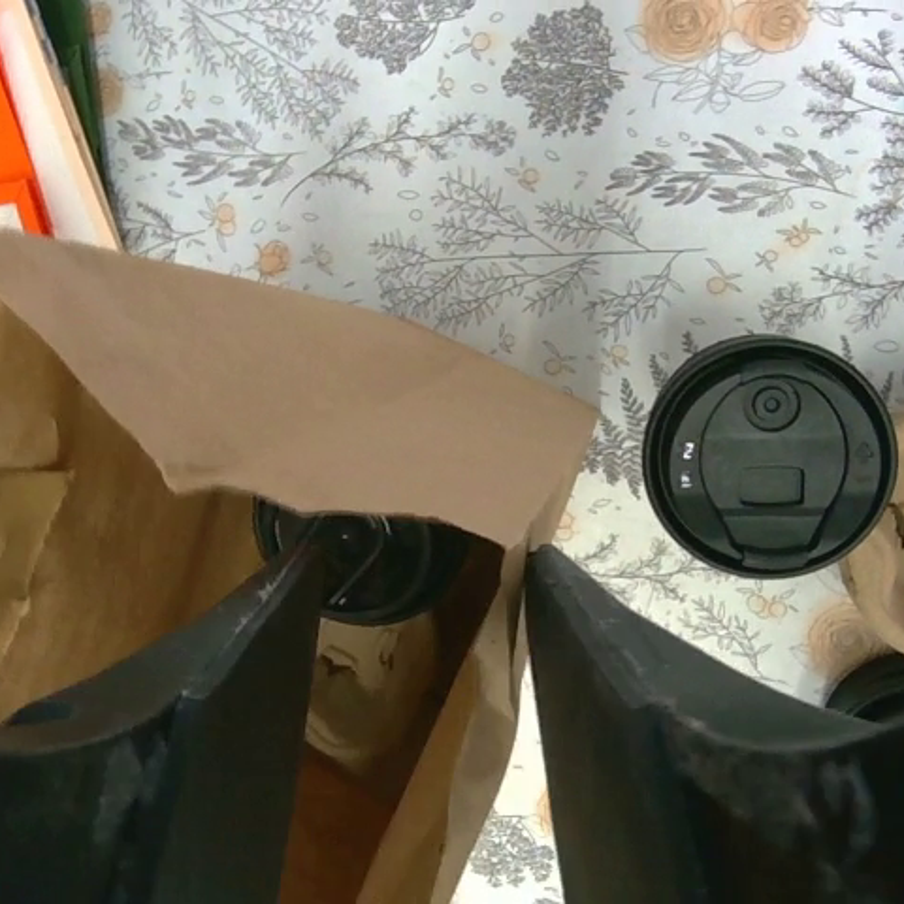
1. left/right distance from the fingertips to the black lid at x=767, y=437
12.1 cm to the right.
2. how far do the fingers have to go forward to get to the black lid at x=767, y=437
10.8 cm.
